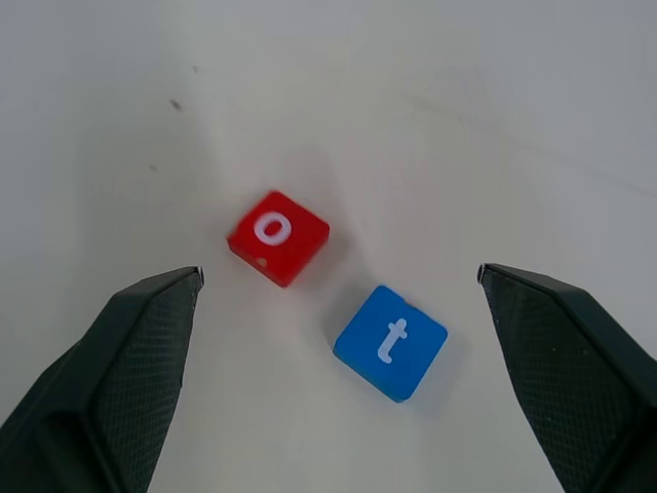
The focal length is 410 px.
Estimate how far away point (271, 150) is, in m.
0.192
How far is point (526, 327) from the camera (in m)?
0.083
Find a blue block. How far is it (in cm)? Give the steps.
Position in the image: (391, 343)
Opposite edges: (353, 318), (426, 369)
Apparent size = √((426 − 353)² + (369 − 318)²) = 89 px
Physical size ≈ 3.1 cm
Depth = focal length × physical size / apparent size = 410 × 3.1 / 89 = 14.3 cm
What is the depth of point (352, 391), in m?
0.148
